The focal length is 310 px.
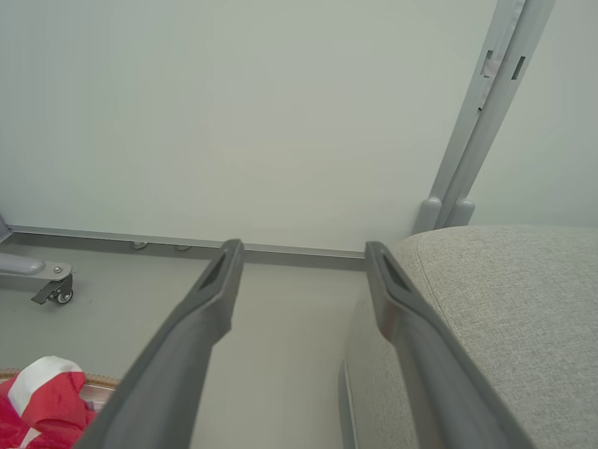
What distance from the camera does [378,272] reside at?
0.09 metres

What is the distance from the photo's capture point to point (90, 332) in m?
0.57

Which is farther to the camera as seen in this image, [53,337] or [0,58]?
[53,337]

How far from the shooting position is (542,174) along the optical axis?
0.58m

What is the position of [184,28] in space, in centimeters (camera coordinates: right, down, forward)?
(-17.5, -30.0, 45.5)

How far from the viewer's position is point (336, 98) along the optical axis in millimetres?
514

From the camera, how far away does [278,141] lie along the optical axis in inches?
21.95

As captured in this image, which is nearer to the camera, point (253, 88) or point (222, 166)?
point (253, 88)

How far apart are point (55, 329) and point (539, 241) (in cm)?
78.9

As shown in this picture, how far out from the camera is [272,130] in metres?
0.55

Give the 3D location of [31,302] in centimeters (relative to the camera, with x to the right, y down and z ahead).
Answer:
(-56.2, 16.3, 61.2)

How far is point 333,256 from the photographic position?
71.8 cm

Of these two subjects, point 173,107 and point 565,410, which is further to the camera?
point 173,107

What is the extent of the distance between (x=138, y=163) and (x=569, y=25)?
0.76 m

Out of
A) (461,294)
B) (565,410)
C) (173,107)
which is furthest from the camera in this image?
(173,107)

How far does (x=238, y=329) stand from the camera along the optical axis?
0.60 m

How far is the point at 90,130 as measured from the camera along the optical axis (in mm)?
547

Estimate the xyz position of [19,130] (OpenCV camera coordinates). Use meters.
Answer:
(-0.529, -0.178, 0.546)

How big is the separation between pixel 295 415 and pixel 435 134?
0.53m

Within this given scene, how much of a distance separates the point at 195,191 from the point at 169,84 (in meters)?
0.20

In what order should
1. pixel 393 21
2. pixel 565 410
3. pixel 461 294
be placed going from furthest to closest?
pixel 393 21 > pixel 461 294 > pixel 565 410

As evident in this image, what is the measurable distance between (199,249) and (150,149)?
29.9 centimetres

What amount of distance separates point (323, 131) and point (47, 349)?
0.64 m
